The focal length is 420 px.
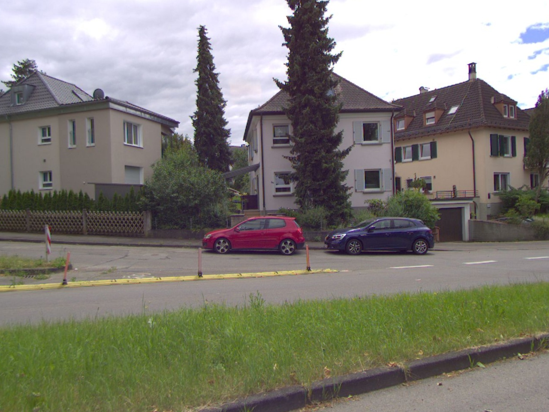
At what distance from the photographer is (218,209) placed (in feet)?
67.9

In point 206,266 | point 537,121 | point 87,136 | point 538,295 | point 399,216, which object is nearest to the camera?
point 538,295

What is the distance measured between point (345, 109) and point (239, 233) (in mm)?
12575

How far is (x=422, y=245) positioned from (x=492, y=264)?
15.8ft

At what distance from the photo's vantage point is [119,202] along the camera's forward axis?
20803 millimetres

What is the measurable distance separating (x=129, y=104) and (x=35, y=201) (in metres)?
8.71

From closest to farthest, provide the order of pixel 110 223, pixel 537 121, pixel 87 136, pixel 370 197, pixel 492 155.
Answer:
1. pixel 110 223
2. pixel 370 197
3. pixel 87 136
4. pixel 537 121
5. pixel 492 155

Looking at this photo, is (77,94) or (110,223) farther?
(77,94)

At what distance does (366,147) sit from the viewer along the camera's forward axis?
26124mm

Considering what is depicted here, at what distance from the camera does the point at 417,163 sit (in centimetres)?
3758

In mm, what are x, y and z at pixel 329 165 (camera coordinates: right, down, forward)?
(2874, -2051, 22554)

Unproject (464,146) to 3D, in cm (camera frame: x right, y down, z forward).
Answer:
(1475, -446, 3402)

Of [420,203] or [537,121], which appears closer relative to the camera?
[420,203]

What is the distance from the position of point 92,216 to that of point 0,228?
4.92m

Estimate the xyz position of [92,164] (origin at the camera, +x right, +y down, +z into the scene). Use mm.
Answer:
(-11219, -2474, 25285)

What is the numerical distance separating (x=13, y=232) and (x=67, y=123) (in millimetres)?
8983

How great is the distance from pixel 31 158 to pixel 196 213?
13343 mm

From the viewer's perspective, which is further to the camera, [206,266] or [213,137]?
[213,137]

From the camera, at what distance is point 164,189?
20518 mm

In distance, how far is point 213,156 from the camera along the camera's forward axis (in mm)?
33002

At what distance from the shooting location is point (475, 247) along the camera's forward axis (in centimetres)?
1764

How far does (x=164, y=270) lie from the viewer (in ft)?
36.1

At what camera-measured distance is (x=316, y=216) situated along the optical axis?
20801mm
